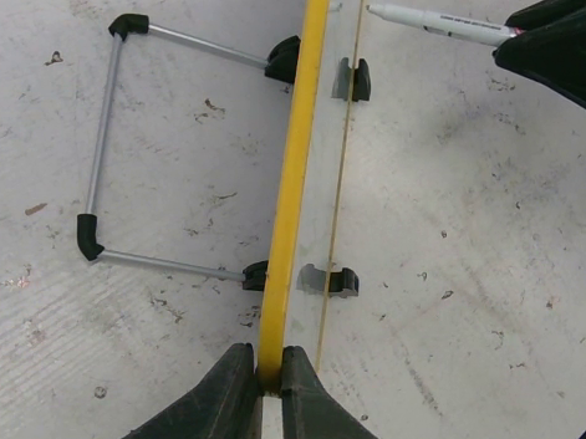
- How far laterally do the gripper fingers have to travel to be aligned with the white marker near (470, 30)? No need to be exact.
- Close to 97mm right.
- Quick check: fingertips to the white marker near (470, 30), along the approach axis, how far? No need to be exact.
- 197mm more.
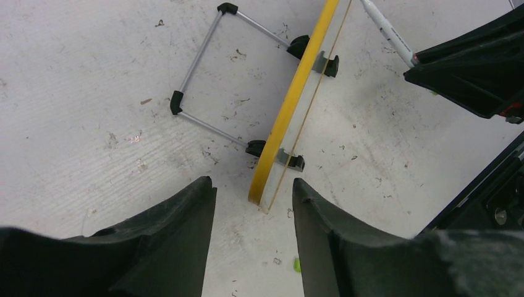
- How far laterally do the gripper fingers have to travel to be aligned with the white marker? No need to be exact.
- Close to 117mm right.
- Quick check: fingertips to the white marker, along the approach axis, how far? No need to be exact.
- 151mm more.
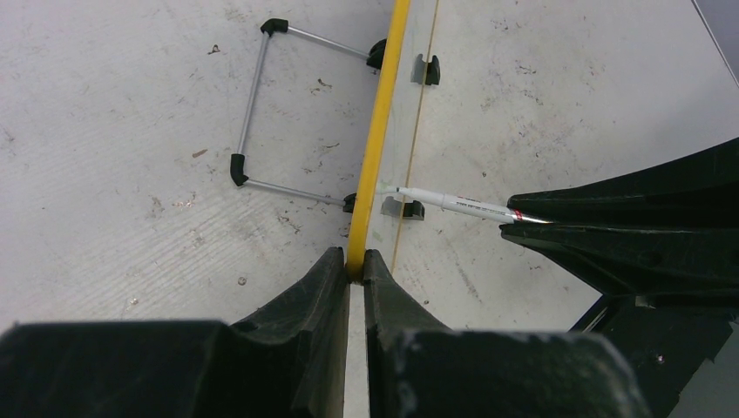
- How far laterally do the gripper fingers have to travel to be aligned with the marker? No need to be exact.
- Close to 80mm right.
- Quick check: fingertips to the marker, along the approach axis, how far? No need to be exact.
- 71mm more.
